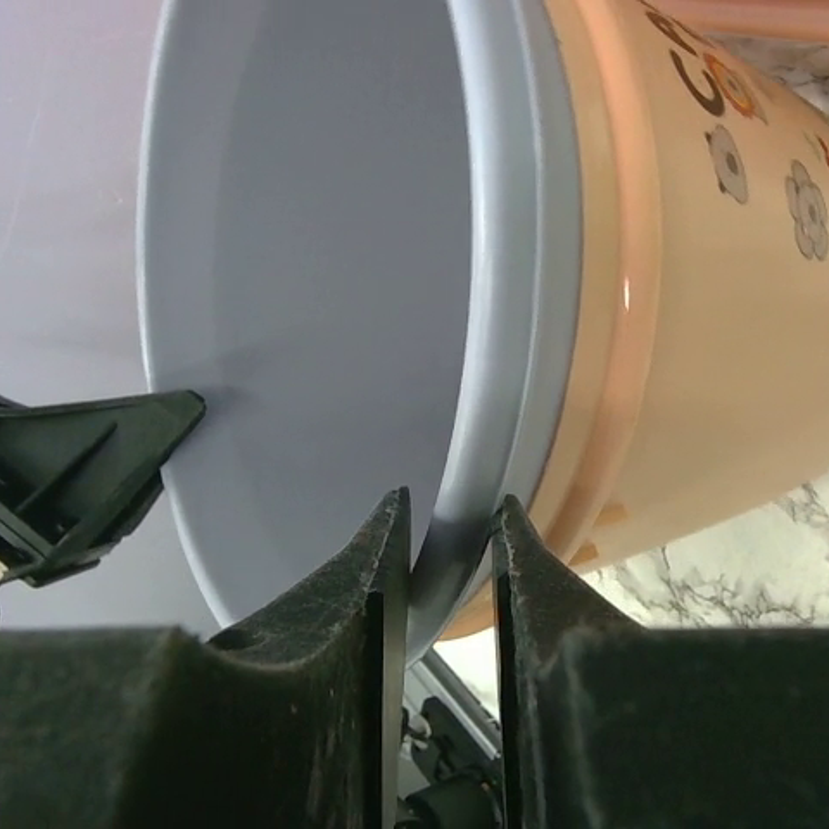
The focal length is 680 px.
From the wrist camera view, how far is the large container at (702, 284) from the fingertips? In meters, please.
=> 0.076
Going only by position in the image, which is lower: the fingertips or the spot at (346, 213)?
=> the fingertips
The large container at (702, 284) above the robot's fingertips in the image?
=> yes
